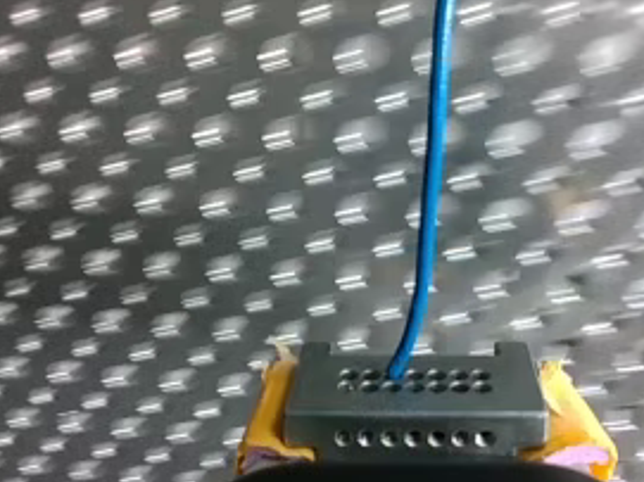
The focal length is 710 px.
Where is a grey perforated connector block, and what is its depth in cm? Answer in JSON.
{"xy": [464, 409], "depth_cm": 10.7}
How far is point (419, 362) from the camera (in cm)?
11.8
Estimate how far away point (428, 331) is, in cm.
20.9
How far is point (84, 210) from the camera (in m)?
0.212
